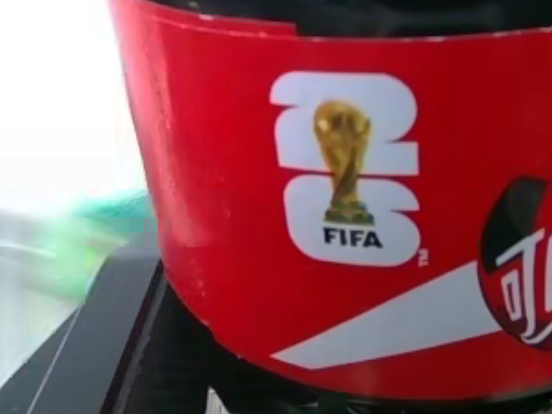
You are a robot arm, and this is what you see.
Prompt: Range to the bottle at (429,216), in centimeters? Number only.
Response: 5.5

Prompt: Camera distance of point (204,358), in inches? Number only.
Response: 2.9

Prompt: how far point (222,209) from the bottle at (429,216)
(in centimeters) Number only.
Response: 1.6

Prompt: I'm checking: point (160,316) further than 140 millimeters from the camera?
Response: No.

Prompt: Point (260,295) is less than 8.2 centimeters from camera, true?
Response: Yes.

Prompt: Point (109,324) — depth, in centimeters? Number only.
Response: 7.2

